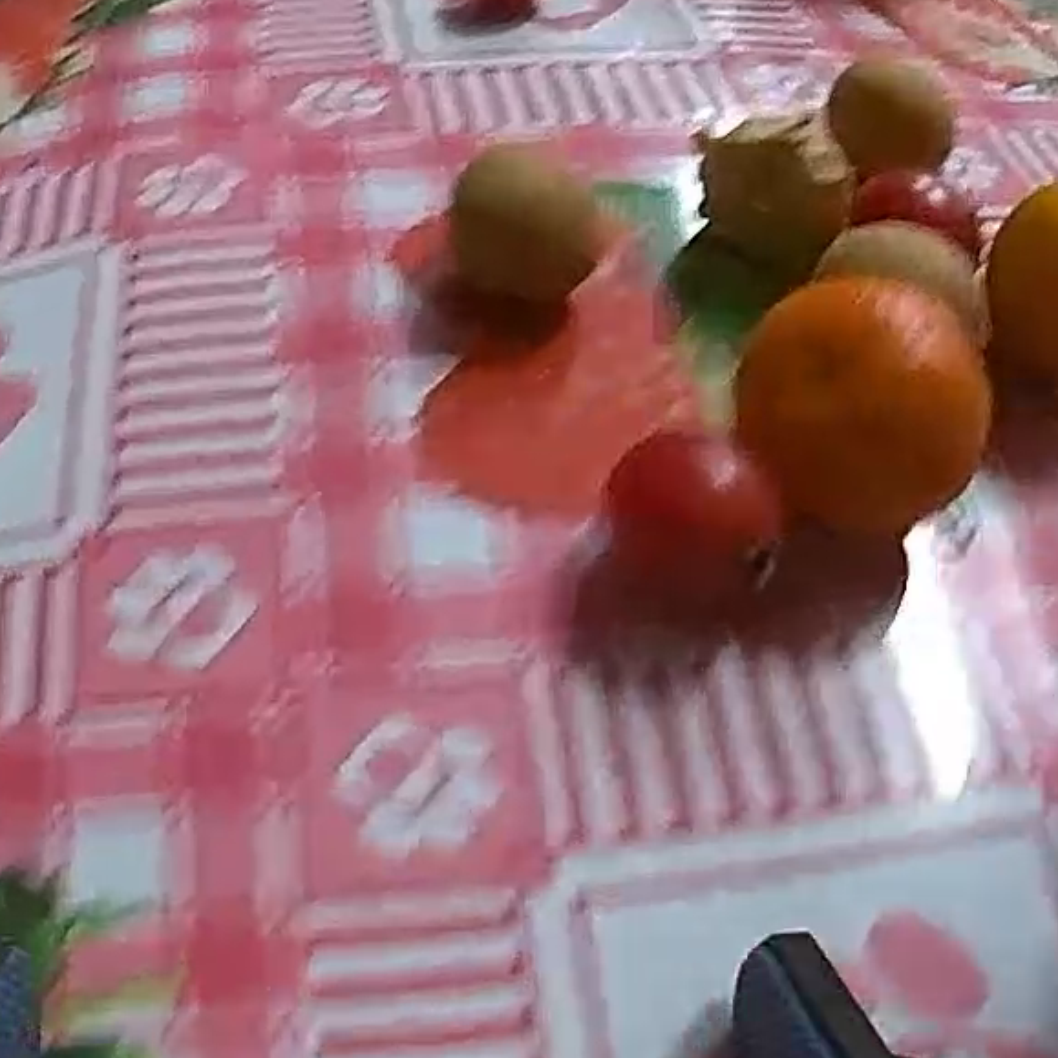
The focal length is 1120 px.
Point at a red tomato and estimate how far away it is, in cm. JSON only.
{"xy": [689, 507], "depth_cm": 13.2}
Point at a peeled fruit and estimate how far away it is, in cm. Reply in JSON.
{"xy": [527, 234], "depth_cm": 16.1}
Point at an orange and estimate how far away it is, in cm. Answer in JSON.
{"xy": [863, 390], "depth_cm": 12.9}
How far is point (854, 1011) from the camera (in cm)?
9.6
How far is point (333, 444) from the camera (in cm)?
16.2
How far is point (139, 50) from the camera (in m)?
0.224
